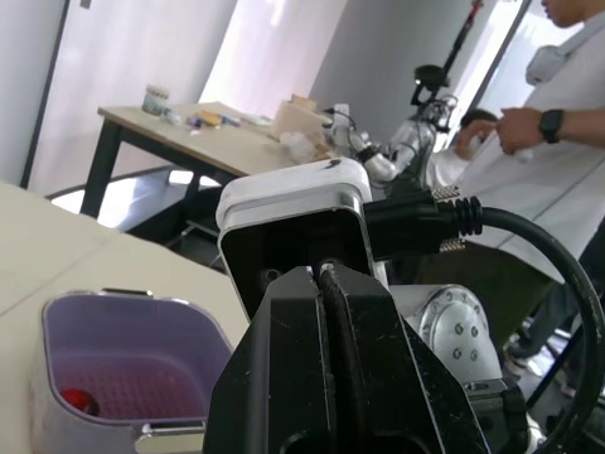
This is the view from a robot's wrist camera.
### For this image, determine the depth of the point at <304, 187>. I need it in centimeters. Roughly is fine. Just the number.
14

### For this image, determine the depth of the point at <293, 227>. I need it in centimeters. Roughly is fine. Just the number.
14

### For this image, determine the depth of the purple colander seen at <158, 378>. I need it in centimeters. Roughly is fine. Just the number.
42

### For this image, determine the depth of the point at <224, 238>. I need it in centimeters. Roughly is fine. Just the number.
14

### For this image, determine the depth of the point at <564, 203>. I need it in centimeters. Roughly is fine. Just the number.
104

